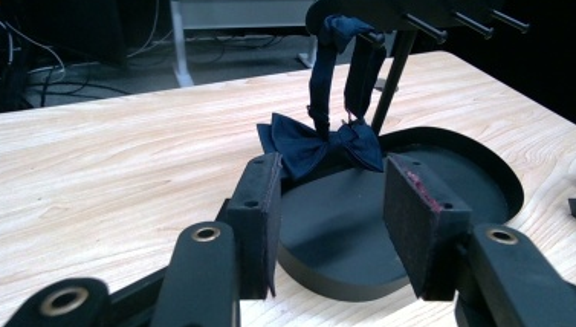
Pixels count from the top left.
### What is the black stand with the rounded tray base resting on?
A light wooden tabletop

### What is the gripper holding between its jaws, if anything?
Nothing

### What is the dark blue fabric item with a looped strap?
A bow tie

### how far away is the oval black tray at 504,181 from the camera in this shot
0.4 m.

